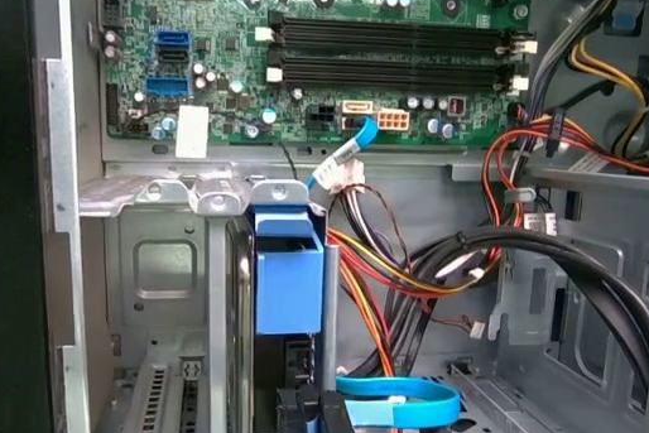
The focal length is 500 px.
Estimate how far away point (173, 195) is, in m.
0.14
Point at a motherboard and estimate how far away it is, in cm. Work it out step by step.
Pixel: (291, 24)
Edges: (101, 28), (525, 28)
Size in pixels = 525 − 101 = 424 px
Real size ≈ 23.9 cm
Distance = focal length × real size / size in pixels = 500 × 23.9 / 424 = 28.2 cm
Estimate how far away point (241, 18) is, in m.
0.27
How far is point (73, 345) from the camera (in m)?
0.14
